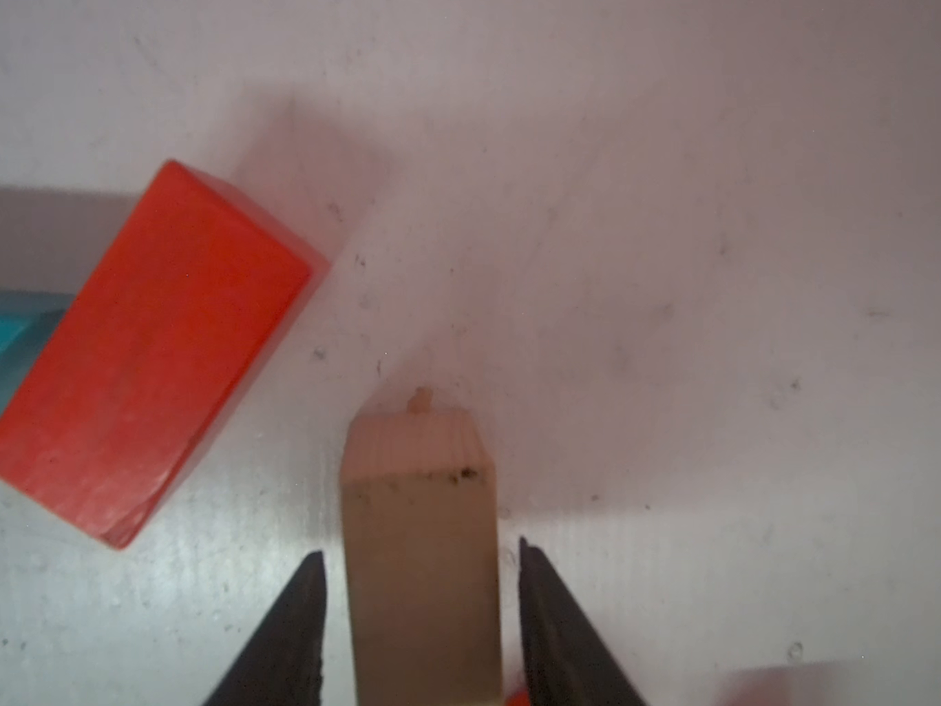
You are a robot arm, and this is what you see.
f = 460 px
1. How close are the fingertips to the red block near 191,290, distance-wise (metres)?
Distance is 0.070 metres.
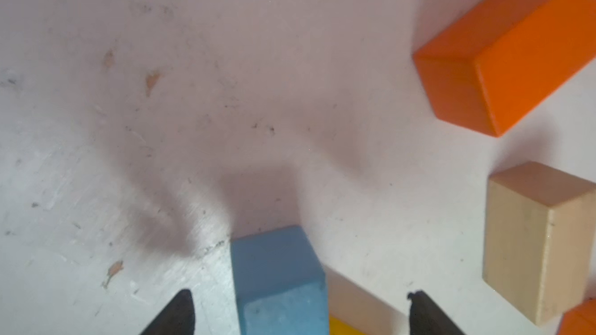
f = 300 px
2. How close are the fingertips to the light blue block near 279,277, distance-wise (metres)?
Distance is 0.011 metres.
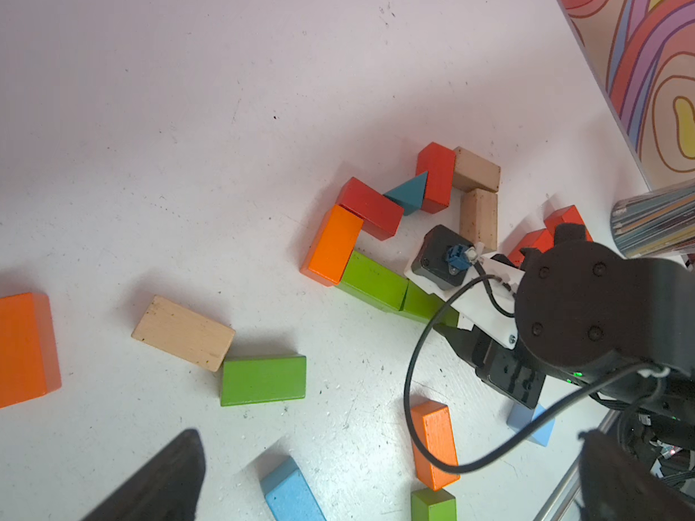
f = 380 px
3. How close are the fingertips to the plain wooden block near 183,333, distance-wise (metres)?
Distance is 0.216 metres.
